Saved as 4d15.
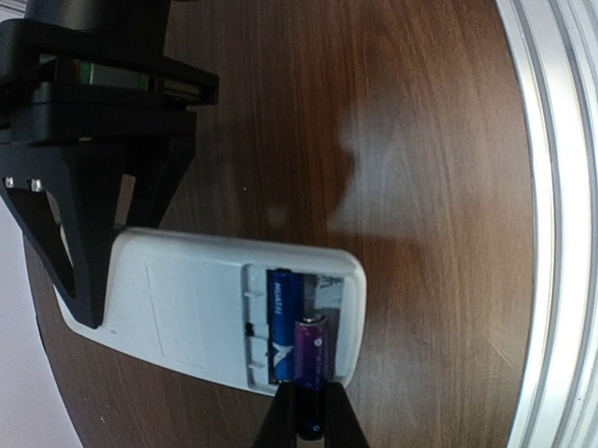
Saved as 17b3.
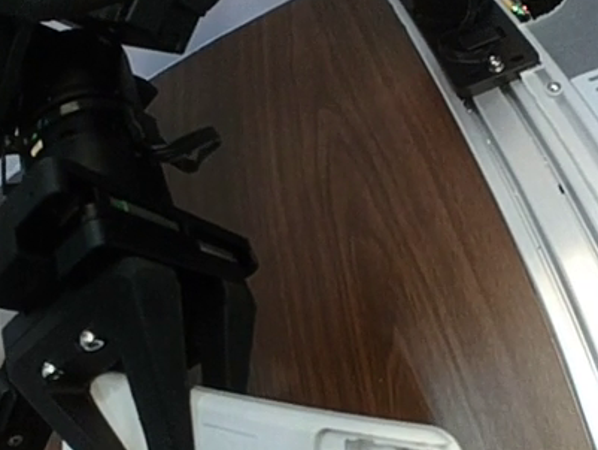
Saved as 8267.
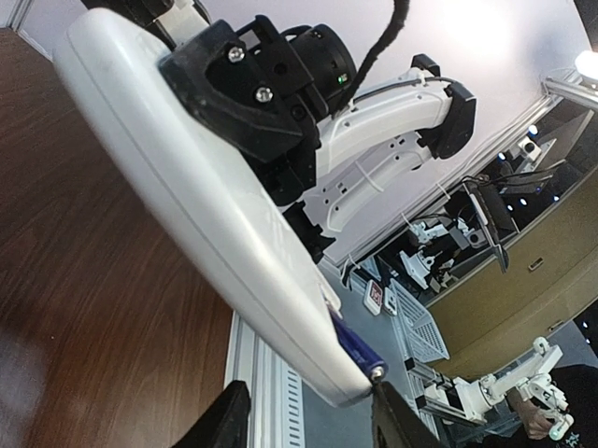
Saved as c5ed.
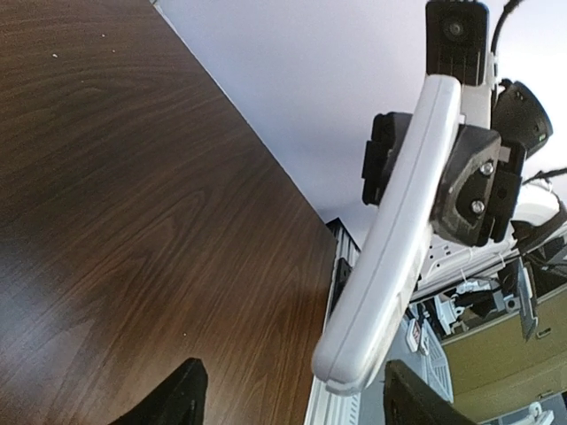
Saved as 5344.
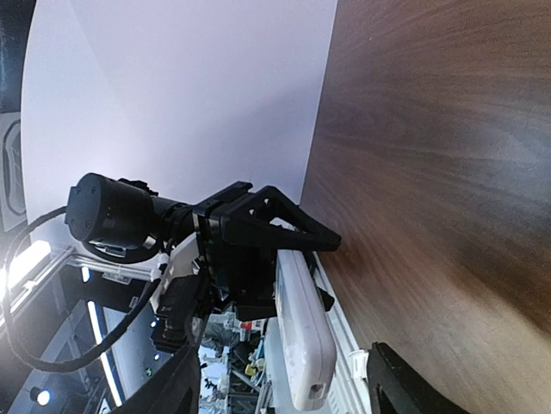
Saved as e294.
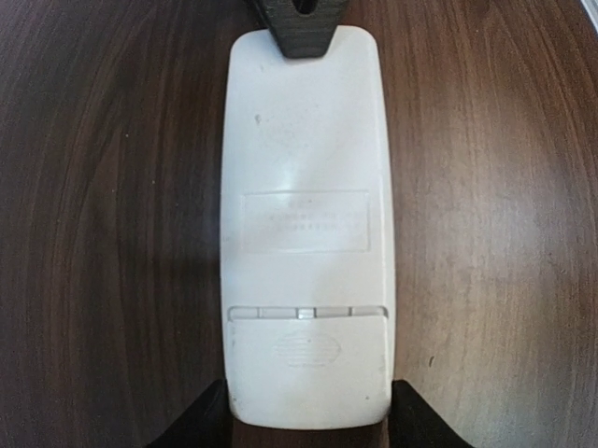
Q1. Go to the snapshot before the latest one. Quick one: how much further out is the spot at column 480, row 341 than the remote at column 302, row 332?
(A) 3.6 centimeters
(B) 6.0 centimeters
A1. A

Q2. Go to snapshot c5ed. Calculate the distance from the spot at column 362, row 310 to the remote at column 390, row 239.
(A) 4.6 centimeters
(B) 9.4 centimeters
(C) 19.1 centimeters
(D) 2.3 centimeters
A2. D

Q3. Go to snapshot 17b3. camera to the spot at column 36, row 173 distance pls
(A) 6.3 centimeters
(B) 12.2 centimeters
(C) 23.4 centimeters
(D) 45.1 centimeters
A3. B

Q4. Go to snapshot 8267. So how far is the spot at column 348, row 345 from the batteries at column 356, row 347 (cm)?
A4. 0.3 centimeters

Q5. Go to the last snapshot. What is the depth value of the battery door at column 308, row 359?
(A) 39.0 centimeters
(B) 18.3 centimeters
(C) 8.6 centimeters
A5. C

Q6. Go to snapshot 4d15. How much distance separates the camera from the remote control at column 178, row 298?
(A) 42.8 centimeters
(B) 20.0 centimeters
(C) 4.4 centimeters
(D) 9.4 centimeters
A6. D

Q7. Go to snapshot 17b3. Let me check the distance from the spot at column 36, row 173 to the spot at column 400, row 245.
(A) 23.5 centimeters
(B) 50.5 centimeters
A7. A

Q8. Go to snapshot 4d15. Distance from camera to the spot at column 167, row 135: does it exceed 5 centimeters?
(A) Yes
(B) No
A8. A

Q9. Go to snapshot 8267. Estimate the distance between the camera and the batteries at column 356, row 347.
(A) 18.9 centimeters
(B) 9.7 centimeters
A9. B

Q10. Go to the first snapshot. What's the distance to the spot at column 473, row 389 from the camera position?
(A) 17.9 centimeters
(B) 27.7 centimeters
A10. A

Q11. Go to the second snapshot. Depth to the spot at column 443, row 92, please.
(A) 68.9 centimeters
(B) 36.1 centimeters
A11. B

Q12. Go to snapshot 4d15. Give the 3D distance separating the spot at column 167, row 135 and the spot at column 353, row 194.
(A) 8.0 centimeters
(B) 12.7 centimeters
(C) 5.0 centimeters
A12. B

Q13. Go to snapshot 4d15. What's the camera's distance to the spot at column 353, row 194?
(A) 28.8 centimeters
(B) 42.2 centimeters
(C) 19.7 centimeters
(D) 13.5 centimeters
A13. C

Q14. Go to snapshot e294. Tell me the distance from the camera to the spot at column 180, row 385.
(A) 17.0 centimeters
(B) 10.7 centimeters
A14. B

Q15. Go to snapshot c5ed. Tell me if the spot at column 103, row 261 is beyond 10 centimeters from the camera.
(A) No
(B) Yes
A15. B

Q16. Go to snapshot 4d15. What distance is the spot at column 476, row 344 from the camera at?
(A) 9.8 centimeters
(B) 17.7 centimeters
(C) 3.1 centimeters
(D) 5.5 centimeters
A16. B

